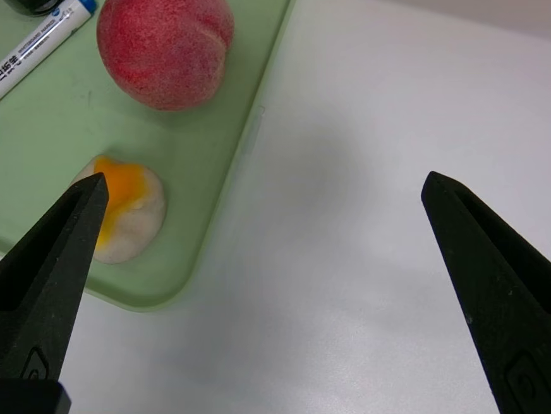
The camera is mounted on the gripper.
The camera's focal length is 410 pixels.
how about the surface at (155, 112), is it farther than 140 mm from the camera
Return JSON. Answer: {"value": true}
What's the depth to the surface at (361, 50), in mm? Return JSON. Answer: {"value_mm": 255}
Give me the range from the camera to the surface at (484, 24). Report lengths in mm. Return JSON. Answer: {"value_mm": 255}
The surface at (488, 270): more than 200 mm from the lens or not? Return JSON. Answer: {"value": false}
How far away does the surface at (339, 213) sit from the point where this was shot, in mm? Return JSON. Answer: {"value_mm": 246}
